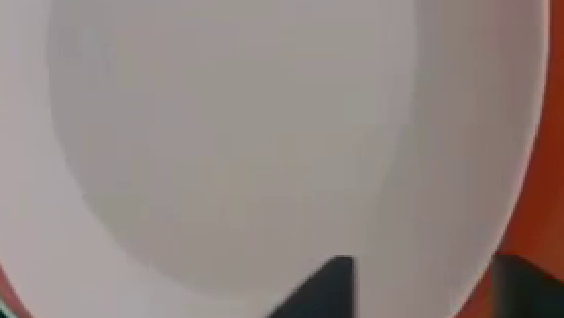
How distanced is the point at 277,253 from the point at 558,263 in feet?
0.26

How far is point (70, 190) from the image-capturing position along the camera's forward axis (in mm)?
242

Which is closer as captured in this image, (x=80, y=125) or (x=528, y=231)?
(x=528, y=231)

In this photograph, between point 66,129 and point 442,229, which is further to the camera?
point 66,129

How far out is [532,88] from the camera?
0.15 meters

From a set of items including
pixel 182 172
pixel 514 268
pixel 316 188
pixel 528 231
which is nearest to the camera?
pixel 514 268

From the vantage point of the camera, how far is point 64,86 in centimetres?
24.1

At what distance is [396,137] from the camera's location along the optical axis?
0.17 m

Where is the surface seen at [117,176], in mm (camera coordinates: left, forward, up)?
(56, 234, -6)

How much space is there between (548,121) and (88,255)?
0.16 metres

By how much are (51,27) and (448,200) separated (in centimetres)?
15.4

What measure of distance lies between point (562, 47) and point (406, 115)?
42mm

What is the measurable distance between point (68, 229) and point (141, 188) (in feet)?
0.11

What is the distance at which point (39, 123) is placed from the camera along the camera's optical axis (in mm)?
244

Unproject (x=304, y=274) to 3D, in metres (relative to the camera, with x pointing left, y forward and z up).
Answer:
(-0.007, 0.194, -0.034)

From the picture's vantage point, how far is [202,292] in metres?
0.22

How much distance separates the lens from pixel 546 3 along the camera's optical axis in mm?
147

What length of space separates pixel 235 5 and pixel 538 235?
0.362ft

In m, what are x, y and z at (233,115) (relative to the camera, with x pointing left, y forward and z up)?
(0.014, 0.204, 0.013)

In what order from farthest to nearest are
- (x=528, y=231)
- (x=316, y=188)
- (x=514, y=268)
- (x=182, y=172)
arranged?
(x=182, y=172)
(x=316, y=188)
(x=528, y=231)
(x=514, y=268)

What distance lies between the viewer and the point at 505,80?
0.15 m

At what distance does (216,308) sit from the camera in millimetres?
211

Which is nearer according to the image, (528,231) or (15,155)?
(528,231)
